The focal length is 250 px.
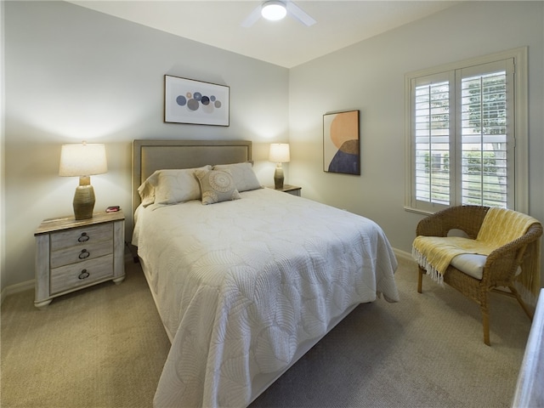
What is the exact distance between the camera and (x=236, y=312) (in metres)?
1.11

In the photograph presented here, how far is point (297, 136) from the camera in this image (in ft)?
14.1

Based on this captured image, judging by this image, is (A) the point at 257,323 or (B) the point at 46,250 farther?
(B) the point at 46,250

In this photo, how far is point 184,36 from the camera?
3076 millimetres

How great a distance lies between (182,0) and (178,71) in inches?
34.1

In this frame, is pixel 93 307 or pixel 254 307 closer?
pixel 254 307

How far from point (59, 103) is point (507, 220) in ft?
13.4

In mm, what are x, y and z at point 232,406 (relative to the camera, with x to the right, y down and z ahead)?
(-172, 880, 1089)

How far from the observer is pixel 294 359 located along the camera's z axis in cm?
146

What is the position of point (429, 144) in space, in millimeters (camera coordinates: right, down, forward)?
(1665, -633, 2648)

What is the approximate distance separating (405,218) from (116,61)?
3664mm

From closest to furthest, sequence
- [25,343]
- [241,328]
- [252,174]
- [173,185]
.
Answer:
[241,328]
[25,343]
[173,185]
[252,174]

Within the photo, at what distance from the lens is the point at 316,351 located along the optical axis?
166 centimetres

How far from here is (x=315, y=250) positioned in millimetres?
1485

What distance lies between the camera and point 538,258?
5.91ft

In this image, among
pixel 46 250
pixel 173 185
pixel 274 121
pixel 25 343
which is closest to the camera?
pixel 25 343

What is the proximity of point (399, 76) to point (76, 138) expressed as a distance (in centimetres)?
351

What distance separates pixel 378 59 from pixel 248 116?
1877 mm

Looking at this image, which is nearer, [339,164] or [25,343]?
[25,343]

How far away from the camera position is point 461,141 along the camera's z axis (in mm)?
2410

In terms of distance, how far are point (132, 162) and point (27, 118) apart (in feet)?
2.93

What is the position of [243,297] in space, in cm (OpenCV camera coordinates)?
(-13, 43, 114)

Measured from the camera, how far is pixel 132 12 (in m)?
2.54
